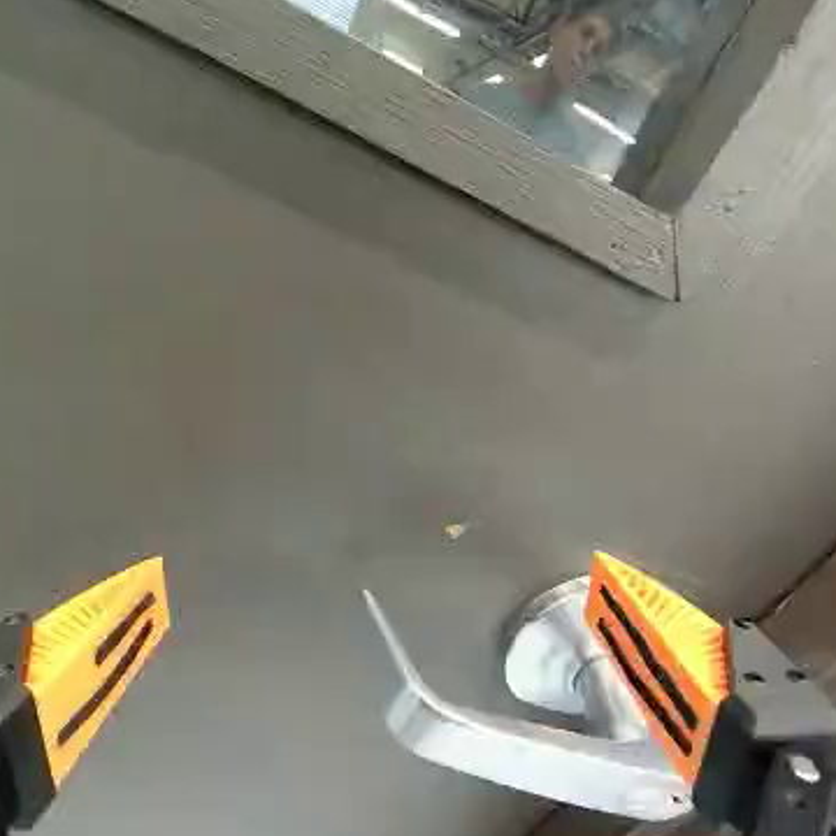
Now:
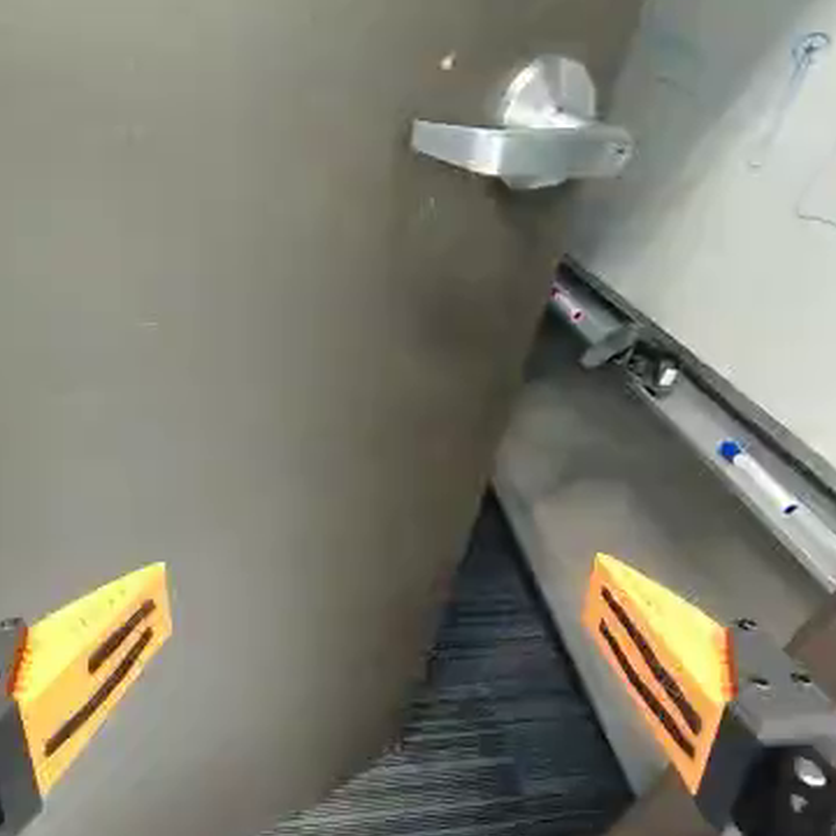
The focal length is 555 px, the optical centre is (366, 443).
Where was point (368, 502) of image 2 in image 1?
hidden
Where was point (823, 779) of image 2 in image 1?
on the gripper
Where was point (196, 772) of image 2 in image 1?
out of view
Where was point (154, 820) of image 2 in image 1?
out of view
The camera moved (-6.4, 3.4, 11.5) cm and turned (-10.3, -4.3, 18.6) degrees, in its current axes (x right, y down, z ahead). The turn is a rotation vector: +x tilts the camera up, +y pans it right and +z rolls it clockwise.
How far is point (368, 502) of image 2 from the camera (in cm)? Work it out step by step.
Match in image 1: hidden, so can't triangulate
Estimated depth ≈ 53.1 cm
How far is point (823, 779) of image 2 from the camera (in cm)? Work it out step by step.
Match in image 1: it moves with the camera, so can't triangulate
Estimated depth ≈ 10.5 cm
